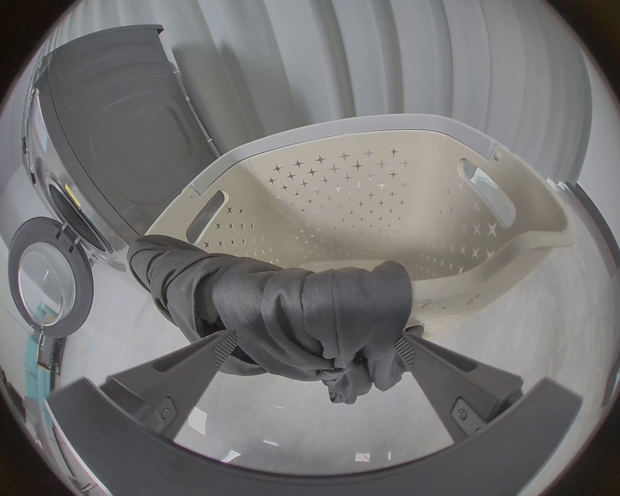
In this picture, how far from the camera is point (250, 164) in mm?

283 mm.

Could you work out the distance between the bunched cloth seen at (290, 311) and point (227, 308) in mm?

41 mm.

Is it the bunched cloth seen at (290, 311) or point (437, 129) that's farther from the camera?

Point (437, 129).

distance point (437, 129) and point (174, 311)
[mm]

371 mm.

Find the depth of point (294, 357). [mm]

99 mm.

